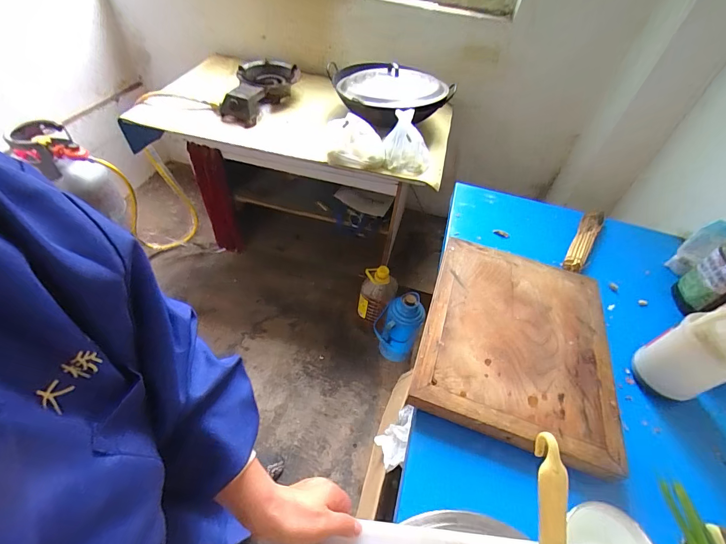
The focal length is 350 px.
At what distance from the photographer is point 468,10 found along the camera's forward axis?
127.2 cm

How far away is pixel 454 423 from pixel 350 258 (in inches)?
39.74

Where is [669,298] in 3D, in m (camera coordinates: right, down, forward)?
(0.795, 0.070, 0.901)

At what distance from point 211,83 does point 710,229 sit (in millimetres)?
1638

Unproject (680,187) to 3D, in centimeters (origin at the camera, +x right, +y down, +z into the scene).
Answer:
(104.8, -27.8, 114.8)

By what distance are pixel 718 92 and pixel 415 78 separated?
912 mm

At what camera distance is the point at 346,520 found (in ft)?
1.323

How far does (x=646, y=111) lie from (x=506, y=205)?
0.752m

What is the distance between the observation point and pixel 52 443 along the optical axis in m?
0.190

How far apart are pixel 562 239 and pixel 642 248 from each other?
0.749 ft

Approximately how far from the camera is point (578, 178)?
1527 mm

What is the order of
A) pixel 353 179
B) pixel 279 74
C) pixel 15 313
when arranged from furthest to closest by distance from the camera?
pixel 279 74 > pixel 353 179 > pixel 15 313

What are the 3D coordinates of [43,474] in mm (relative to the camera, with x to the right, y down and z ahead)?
(-164, 104, 179)

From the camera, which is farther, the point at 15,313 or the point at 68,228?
the point at 68,228

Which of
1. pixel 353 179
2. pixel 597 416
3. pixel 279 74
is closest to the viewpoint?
pixel 597 416

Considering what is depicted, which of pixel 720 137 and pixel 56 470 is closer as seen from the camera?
pixel 56 470

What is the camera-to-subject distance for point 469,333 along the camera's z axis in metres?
0.713

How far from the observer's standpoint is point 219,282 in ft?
5.264

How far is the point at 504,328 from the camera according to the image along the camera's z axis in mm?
725

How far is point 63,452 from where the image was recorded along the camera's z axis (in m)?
0.194

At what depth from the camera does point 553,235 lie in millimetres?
960

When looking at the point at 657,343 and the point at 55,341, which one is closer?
the point at 55,341

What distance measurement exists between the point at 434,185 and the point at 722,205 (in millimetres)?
891
